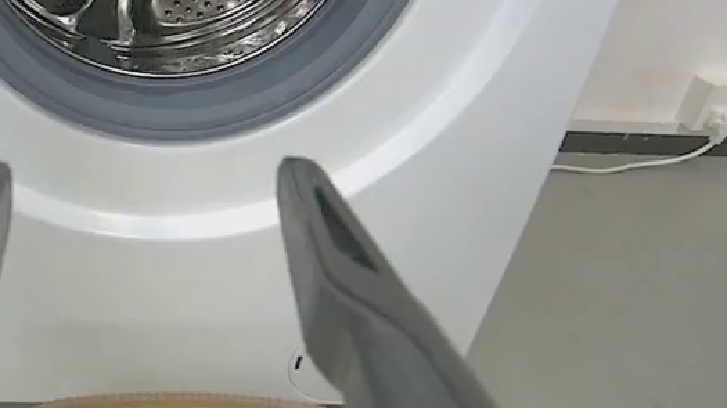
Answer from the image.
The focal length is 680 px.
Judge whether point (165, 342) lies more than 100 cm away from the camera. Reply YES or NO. NO
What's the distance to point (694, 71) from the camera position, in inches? Around 50.5 in
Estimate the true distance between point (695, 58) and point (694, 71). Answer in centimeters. Around 2.3 cm
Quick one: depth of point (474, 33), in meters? Around 0.509 m
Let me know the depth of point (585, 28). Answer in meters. Around 0.509 m
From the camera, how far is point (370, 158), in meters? Around 0.539 m
